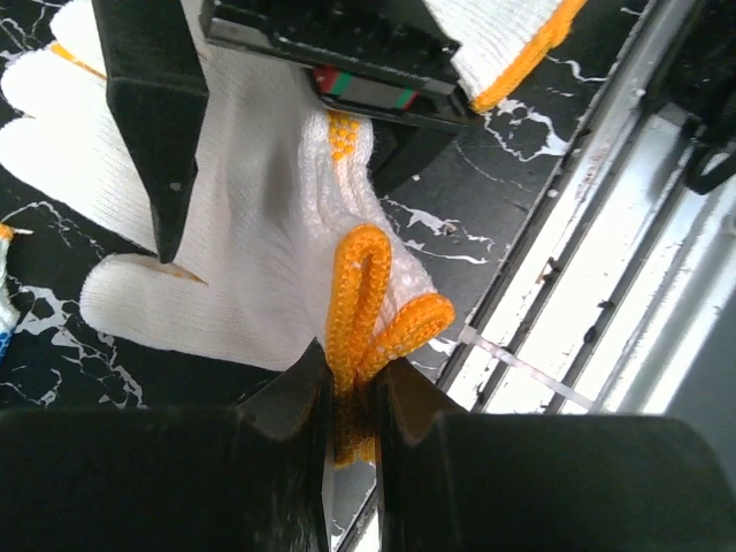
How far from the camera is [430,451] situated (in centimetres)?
4.3

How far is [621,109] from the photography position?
207 millimetres

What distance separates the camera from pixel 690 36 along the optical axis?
199 mm

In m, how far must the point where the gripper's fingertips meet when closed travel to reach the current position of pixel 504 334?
0.086

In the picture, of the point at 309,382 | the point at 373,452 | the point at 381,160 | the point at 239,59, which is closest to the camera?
the point at 309,382

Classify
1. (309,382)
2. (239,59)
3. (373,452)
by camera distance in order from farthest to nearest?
(239,59) → (373,452) → (309,382)

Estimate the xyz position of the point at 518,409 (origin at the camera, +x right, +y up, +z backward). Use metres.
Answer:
(0.072, -0.059, -0.203)

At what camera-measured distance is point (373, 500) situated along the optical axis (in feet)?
0.663

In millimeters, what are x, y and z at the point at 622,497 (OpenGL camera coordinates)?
(18, -15, -30)

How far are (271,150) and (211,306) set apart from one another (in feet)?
0.237

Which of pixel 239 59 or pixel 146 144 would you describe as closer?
pixel 146 144

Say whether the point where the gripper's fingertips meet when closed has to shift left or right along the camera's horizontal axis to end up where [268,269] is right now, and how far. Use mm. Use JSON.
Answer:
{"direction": "left", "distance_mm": 37}

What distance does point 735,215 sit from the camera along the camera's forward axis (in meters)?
0.202

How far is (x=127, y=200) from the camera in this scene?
0.638 feet

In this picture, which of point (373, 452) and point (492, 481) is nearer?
point (492, 481)

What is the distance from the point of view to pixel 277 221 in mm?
187

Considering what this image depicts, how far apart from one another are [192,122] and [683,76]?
8.34 inches

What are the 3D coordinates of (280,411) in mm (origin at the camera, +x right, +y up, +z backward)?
(-14, -23, -79)

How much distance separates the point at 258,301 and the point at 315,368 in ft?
0.300

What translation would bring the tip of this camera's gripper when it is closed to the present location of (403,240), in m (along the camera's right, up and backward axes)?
(0.021, 0.036, -0.056)

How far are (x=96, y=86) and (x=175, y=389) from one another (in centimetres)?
13.6

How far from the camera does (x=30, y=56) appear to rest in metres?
0.190

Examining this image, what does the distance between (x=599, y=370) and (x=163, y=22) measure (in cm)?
21.0

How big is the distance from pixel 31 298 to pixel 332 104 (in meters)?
0.174

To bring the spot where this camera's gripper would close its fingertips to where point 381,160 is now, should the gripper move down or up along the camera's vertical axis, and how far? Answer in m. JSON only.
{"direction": "up", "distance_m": 0.063}

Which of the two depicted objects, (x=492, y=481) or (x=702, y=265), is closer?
(x=492, y=481)

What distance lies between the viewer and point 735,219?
20.2 cm
